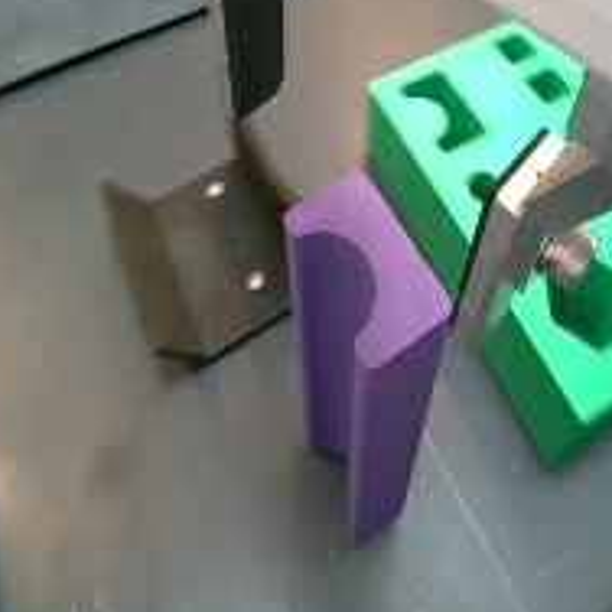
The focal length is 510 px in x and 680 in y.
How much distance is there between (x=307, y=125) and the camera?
0.43 m

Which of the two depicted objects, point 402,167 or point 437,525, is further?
point 402,167

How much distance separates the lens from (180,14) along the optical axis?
500 mm

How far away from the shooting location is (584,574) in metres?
0.27

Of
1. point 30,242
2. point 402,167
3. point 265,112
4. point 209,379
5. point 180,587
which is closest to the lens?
point 180,587

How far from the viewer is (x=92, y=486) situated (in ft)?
0.99

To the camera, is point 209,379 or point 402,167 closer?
point 209,379

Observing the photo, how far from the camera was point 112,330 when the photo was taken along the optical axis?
0.35 metres

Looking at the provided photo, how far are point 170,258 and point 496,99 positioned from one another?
0.820 feet

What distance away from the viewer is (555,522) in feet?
0.93

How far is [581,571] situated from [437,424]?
9.5 cm

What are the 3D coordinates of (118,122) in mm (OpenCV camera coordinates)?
(-163, -120, 444)

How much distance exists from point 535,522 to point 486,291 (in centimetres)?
20.6

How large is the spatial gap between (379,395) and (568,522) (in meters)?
0.18

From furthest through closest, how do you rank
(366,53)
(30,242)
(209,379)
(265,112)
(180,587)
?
(366,53), (265,112), (30,242), (209,379), (180,587)

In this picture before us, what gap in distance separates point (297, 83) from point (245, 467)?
27.2 cm

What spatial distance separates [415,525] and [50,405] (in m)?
0.23

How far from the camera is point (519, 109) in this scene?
1.173ft

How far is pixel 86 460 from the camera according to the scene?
0.31m

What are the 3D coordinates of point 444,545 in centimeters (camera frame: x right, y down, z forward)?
(7.6, 9.9, 28.0)

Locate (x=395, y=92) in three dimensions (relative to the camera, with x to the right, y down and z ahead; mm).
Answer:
(66, -118, 370)

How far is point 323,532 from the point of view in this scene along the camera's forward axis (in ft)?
0.94

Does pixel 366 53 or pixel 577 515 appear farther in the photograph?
pixel 366 53
